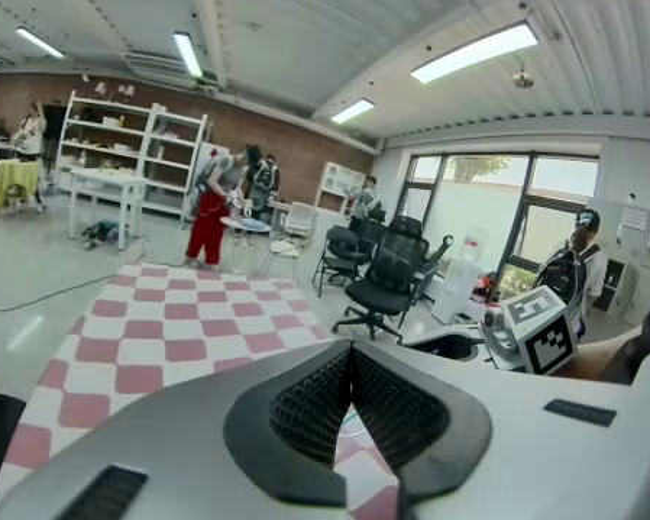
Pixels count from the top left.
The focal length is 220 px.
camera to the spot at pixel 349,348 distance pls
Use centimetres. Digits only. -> 10.5
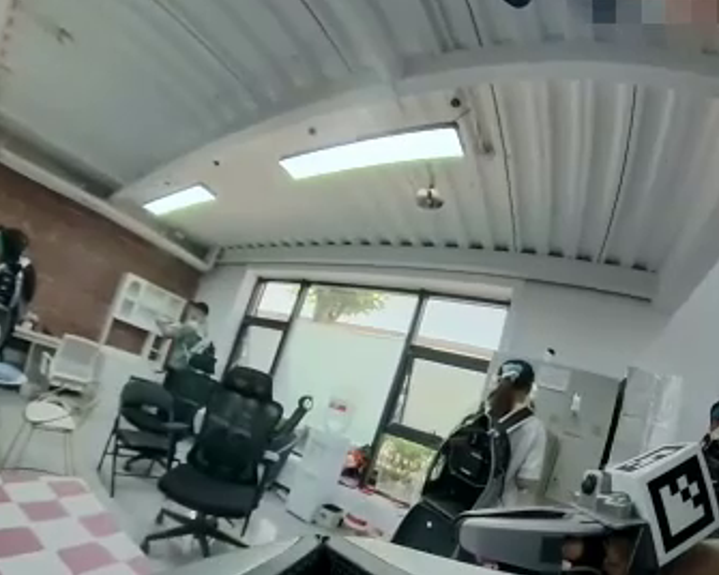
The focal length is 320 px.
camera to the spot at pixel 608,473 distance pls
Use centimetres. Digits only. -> 20.8
